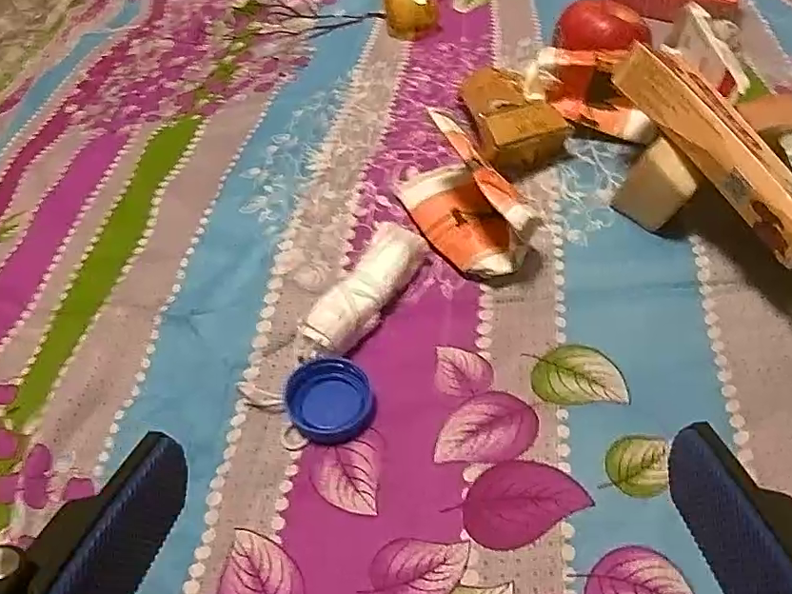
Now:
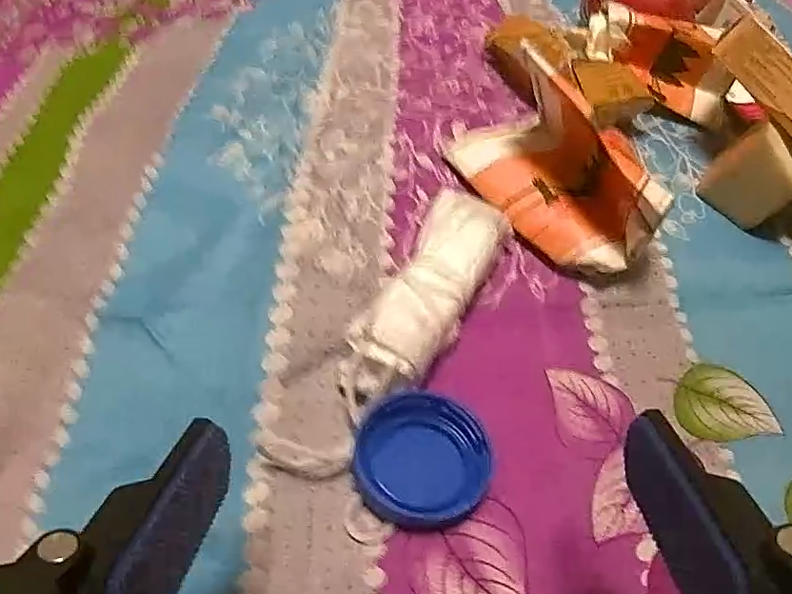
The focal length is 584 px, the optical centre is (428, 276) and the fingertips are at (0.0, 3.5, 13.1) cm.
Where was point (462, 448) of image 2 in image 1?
[361, 395]
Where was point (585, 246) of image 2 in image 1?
[478, 257]
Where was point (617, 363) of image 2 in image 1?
[493, 343]
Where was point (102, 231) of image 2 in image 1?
[169, 263]
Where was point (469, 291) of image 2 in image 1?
[388, 293]
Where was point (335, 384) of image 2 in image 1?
[296, 354]
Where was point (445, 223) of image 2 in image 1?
[375, 247]
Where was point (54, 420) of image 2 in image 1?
[131, 381]
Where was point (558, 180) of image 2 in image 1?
[471, 207]
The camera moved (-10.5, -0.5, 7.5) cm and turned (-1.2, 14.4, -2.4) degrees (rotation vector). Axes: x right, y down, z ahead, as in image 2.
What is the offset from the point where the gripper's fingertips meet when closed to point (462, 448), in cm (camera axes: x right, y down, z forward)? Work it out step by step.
In image 1: (361, 395)
Lens distortion: small
Without the rotation = (361, 395) rotated by (1.2, -14.4, 2.4) degrees = (200, 383)
Disparity in x = 200 - 462 = -262 px
Pixels from centre = 200 - 428 = -228 px
Depth = (focal length · move right - pixels from centre · move ahead) / disparity = (584 · (-10.5) - (-228) · 7.5) / (-262) = (-6132 - (-1710)) / (-262) = -4422 / (-262) = 16.9 cm
Right of the camera ≈ 1.0 cm
Down from the camera ≈ 5.2 cm
Offset = (right, down, depth) - fingertips = (1.0, 5.2, 16.9) - (0.0, 3.5, 13.1) = (1.0, 1.7, 3.8) cm
Between the fingers? no
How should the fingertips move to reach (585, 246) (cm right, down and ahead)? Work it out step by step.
In image 1: (478, 257)
Lens distortion: small
Without the rotation = (478, 257) rotated by (1.2, -14.4, 2.4) degrees = (331, 243)
Disparity in x = 331 - 585 = -254 px
Pixels from centre = 331 - 428 = -97 px
Depth = (focal length · move right - pixels from centre · move ahead) / disparity = (584 · (-10.5) - (-97) · 7.5) / (-254) = (-6132 - (-727.5)) / (-254) = -5404.5 / (-254) = 21.3 cm
Right of the camera ≈ 5.9 cm
Down from the camera ≈ -1.1 cm
Offset = (right, down, depth) - fingertips = (5.9, -1.1, 21.3) - (0.0, 3.5, 13.1) = (5.9, -4.6, 8.2) cm
Between the fingers? no
